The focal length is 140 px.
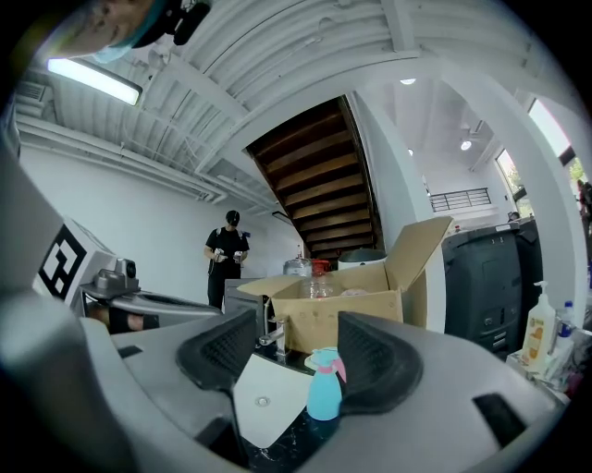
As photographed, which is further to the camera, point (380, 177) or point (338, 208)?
point (338, 208)

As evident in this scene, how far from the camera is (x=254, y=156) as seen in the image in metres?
1.590

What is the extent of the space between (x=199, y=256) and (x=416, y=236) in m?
2.647

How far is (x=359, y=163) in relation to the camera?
1.438 metres

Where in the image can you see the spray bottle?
[323, 393]

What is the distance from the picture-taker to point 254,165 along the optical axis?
174.9 centimetres

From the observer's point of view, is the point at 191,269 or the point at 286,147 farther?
the point at 191,269

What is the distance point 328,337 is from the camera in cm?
43.9

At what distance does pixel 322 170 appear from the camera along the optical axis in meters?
1.604

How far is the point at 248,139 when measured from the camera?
1312 millimetres

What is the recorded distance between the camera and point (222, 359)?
54 millimetres

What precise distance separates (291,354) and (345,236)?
2.135m

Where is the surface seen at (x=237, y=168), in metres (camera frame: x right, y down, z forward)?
(-0.918, -1.084, 1.927)

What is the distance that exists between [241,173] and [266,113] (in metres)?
1.177

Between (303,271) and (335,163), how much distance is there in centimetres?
139.4

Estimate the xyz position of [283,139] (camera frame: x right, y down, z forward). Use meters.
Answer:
(-0.155, -1.134, 1.403)

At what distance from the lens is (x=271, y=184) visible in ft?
6.022

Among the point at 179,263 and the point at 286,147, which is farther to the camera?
the point at 179,263
